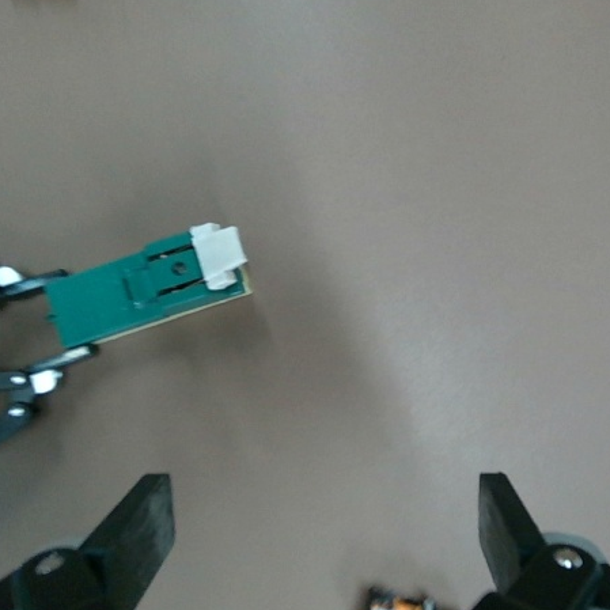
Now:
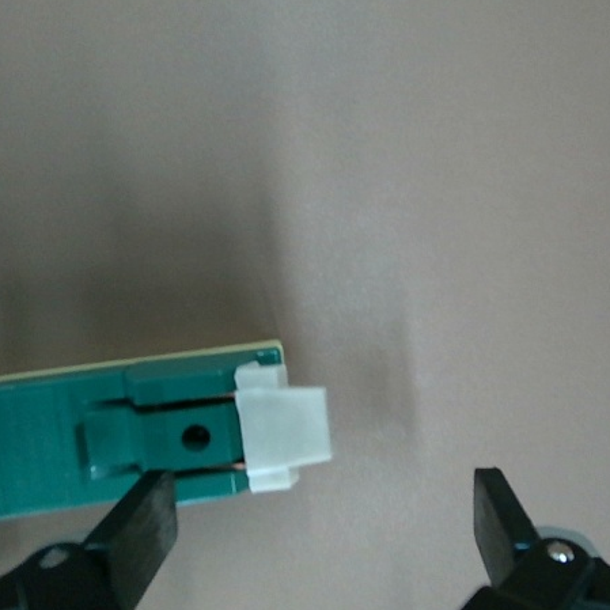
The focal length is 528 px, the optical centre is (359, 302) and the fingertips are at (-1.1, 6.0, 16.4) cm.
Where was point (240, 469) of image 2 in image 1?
[204, 281]
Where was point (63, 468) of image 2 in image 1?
[122, 305]
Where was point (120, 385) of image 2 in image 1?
[142, 256]
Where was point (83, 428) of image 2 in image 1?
[127, 283]
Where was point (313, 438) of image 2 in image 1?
[233, 251]
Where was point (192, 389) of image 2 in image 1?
[172, 244]
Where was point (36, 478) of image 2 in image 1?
[110, 312]
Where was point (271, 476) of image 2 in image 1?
[217, 277]
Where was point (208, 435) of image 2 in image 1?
[185, 266]
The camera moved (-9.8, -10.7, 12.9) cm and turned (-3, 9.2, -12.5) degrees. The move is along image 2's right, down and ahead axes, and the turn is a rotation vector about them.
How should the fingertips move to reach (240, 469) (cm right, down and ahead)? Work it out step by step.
Match in image 1: (204, 281)
Lens distortion: small
Without the rotation = (204, 281) rotated by (3, -9.2, 12.5) degrees = (118, 206)
Parallax in y = 206 - 469 = -263 px
Pixels from centre = 206 - 302 = -96 px
Depth = (focal length * move down - pixels from centre * move ahead) / parallax = (528 * (-10.7) - (-96) * 12.9) / (-263) = (-5649.6 - (-1238.4)) / (-263) = -4411.2 / (-263) = 16.8 cm
Right of the camera = (x - centre x) * depth / focal length = (240 - 359) * 16.8 / 528 = -3.8 cm
Down from the camera = (y - centre y) * depth / focal length = (469 - 302) * 16.8 / 528 = 5.3 cm
Offset = (right, down, depth) - fingertips = (-3.8, 5.3, 16.8) - (-1.1, 6.0, 16.4) = (-2.7, -0.7, 0.4) cm
Between the fingers? maybe
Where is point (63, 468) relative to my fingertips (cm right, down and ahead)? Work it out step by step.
Match in image 1: (122, 305)
Lens distortion: small
Without the rotation = (122, 305) rotated by (3, -9.2, 12.5) degrees = (19, 210)
Parallax in y = 210 - 468 = -258 px
Pixels from centre = 210 - 302 = -92 px
Depth = (focal length * move down - pixels from centre * move ahead) / parallax = (528 * (-10.7) - (-92) * 12.9) / (-258) = (-5649.6 - (-1186.8)) / (-258) = -4462.8 / (-258) = 17.3 cm
Right of the camera = (x - centre x) * depth / focal length = (63 - 359) * 17.3 / 528 = -9.7 cm
Down from the camera = (y - centre y) * depth / focal length = (468 - 302) * 17.3 / 528 = 5.4 cm
Offset = (right, down, depth) - fingertips = (-9.7, 5.4, 17.3) - (-1.1, 6.0, 16.4) = (-8.6, -0.6, 0.9) cm
Between the fingers? no
